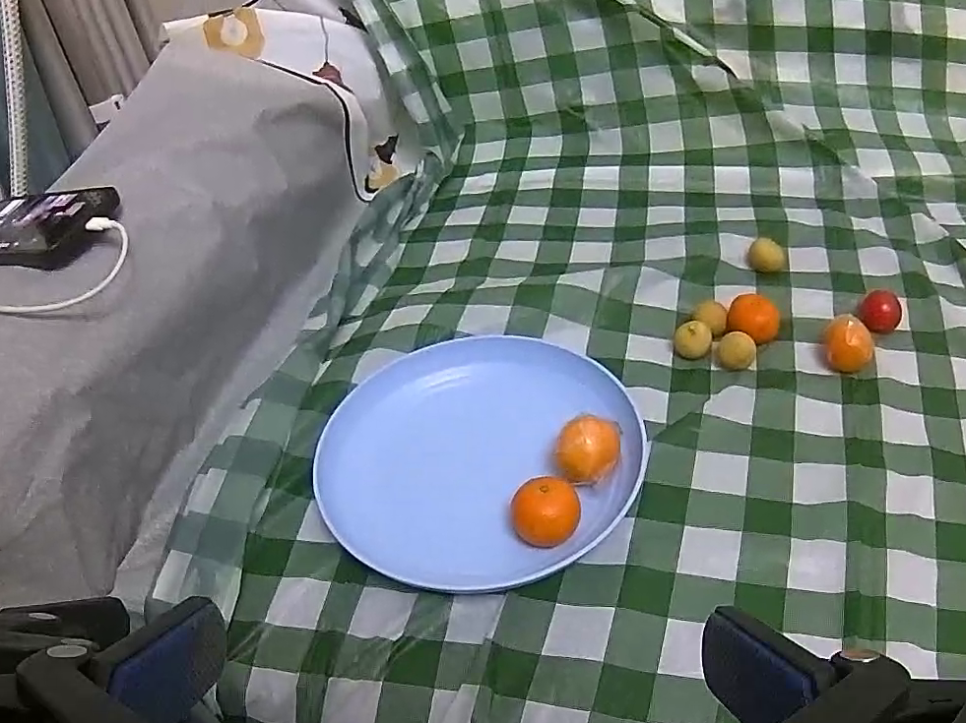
Prompt: Moving a pointer rightward across the image, is the bare orange near <752, 315> reached after the phone?
A) no
B) yes
Response: B

Prompt: Which side of the phone would you tap to send it away from the middle of the picture, left or right?
A) right
B) left
Response: A

Prompt: If every pixel's y were replaced by height minus y, which side would the green checked cloth near <916, 30> land on, right or left?
A) right
B) left
Response: A

